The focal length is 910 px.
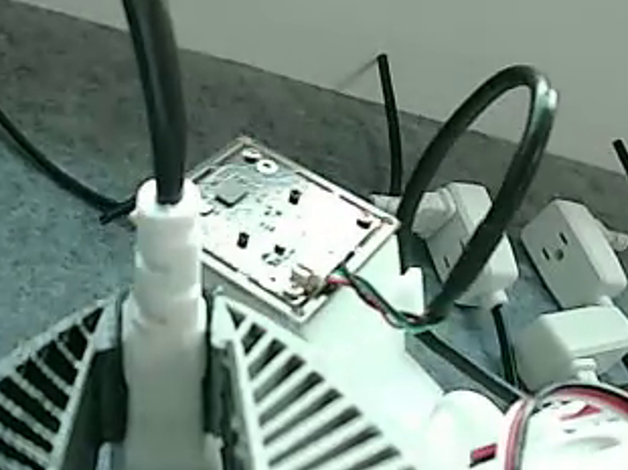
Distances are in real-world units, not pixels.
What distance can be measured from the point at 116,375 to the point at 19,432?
1.00 inches

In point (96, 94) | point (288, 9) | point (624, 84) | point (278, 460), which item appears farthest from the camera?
point (624, 84)

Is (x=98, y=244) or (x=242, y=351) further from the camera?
(x=98, y=244)

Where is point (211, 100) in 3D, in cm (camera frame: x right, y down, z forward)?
(-4.8, -6.3, 42.4)

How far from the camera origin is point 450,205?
1.313 feet

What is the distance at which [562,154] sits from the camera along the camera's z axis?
1.799ft

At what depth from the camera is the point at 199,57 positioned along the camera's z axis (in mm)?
444

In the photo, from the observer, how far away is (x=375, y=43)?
0.47 meters

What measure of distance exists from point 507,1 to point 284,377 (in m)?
0.39

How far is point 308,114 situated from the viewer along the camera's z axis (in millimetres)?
454

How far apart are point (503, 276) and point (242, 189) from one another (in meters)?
0.23

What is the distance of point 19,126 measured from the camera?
35.0 cm

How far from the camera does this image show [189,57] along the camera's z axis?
17.32 inches

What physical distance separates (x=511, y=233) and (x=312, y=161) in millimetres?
109

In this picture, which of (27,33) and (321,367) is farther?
(27,33)

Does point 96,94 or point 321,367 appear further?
point 96,94

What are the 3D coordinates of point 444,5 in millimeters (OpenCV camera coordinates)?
(64, -114, 459)

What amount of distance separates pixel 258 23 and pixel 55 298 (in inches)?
7.89

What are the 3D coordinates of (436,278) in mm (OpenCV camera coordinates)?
(53, 19, 410)

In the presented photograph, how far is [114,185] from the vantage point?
35.3cm

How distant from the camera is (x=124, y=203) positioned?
1.118ft

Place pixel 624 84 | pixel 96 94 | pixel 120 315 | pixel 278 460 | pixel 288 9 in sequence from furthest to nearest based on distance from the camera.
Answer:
1. pixel 624 84
2. pixel 288 9
3. pixel 96 94
4. pixel 120 315
5. pixel 278 460

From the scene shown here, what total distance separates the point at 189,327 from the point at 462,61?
38.7 centimetres
